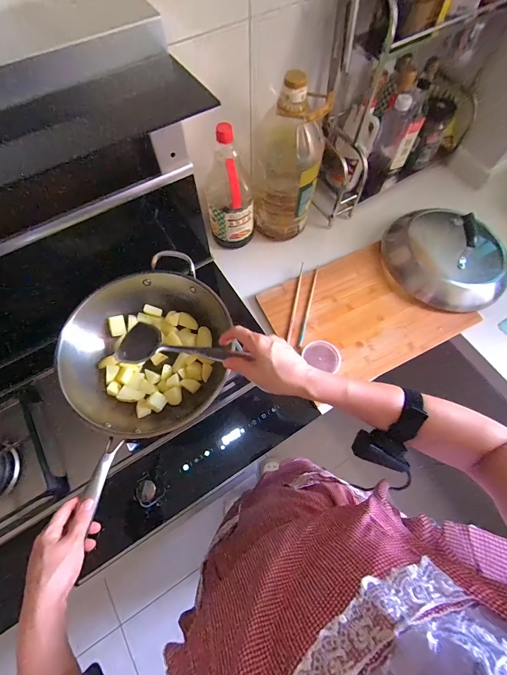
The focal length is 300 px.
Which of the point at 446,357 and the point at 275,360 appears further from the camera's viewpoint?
the point at 446,357

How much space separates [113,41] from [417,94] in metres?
0.69

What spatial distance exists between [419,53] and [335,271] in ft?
1.60

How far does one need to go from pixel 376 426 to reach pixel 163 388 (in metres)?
0.41

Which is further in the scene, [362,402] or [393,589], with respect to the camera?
[362,402]

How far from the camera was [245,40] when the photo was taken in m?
0.54

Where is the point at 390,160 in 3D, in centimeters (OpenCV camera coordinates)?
(34.4, -44.6, 74.9)

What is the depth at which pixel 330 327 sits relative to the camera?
0.71 meters

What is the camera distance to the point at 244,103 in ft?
2.06

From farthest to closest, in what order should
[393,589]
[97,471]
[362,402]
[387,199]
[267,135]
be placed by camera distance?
[387,199] → [267,135] → [97,471] → [362,402] → [393,589]

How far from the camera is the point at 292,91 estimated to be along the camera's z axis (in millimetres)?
526

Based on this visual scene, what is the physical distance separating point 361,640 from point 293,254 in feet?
2.67

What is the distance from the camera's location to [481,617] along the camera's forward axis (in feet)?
0.60

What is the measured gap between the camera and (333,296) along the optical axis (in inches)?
29.16

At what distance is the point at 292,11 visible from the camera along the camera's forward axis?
539mm

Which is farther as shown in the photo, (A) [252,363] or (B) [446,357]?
(B) [446,357]

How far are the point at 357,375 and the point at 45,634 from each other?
620 millimetres

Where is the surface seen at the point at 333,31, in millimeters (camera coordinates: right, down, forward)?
(160, -608, 591)

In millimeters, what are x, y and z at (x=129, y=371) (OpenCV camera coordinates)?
(-255, 71, 615)

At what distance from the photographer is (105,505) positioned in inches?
22.13

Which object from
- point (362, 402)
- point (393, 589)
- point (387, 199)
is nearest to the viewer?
point (393, 589)

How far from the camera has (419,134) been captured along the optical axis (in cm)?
76.2
